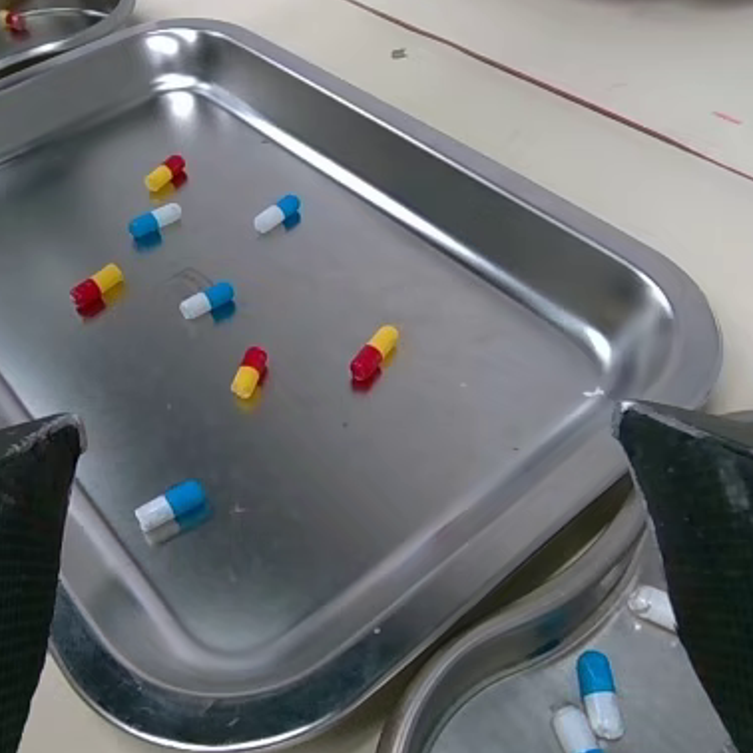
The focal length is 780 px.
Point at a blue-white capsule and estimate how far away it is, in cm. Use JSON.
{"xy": [598, 690], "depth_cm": 17.2}
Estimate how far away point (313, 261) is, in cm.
28.7
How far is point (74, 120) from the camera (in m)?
0.363
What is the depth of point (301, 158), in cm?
33.2
